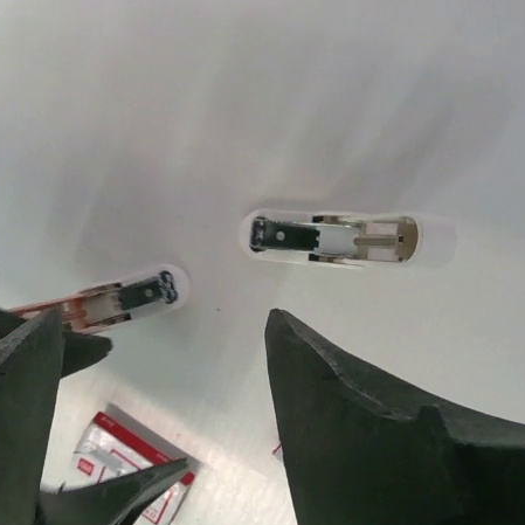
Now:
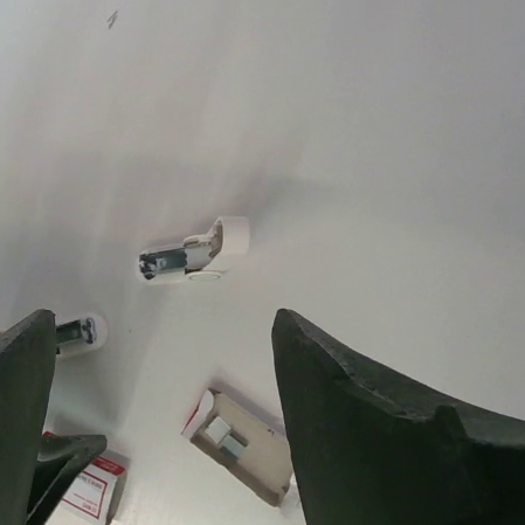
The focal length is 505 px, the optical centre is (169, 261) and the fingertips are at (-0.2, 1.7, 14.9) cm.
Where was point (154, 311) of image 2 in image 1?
[255, 291]
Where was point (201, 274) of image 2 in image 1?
[335, 263]
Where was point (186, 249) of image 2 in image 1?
[319, 227]
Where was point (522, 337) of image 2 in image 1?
out of view
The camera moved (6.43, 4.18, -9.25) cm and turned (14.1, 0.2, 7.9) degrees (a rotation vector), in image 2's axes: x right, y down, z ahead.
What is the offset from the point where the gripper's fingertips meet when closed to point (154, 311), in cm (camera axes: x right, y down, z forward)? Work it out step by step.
Match in image 1: (255, 291)
Lens distortion: small
Without the rotation = (255, 291) rotated by (-14.1, -0.2, -7.9) degrees = (269, 407)
Shift in x = 269 - 154 = 115 px
Pixels from centre = 269 - 169 = 100 px
Depth = (focal length * move right - pixels from centre * move ahead) / shift = (505 * 6.43 - 100 * (-9.25)) / 115 = (3247.15 - (-925)) / 115 = 4172.15 / 115 = 36.3 cm
Right of the camera = (x - centre x) * depth / focal length = (154 - 169) * 36.3 / 505 = -1.1 cm
Down from the camera = (y - centre y) * depth / focal length = (311 - 261) * 36.3 / 505 = 3.6 cm
From the fingertips = (right, down, depth) - fingertips = (-1.1, 3.6, 36.3) - (-0.2, 1.7, 14.9) = (-0.9, 1.9, 21.4) cm
Would the fingertips close on that exact spot? no
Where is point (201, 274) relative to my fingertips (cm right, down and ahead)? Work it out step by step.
Match in image 1: (335, 263)
Lens distortion: small
Without the rotation = (335, 263) rotated by (-14.1, -0.2, -7.9) degrees = (345, 366)
Shift in x = 345 - 201 = 144 px
Pixels from centre = 345 - 169 = 176 px
Depth = (focal length * move right - pixels from centre * move ahead) / shift = (505 * 6.43 - 176 * (-9.25)) / 144 = (3247.15 - (-1628)) / 144 = 4875.15 / 144 = 33.9 cm
Right of the camera = (x - centre x) * depth / focal length = (201 - 169) * 33.9 / 505 = 2.1 cm
Down from the camera = (y - centre y) * depth / focal length = (274 - 261) * 33.9 / 505 = 0.9 cm
From the fingertips = (right, down, depth) - fingertips = (2.1, 0.9, 33.9) - (-0.2, 1.7, 14.9) = (2.3, -0.8, 19.0) cm
Would the fingertips close on that exact spot? no
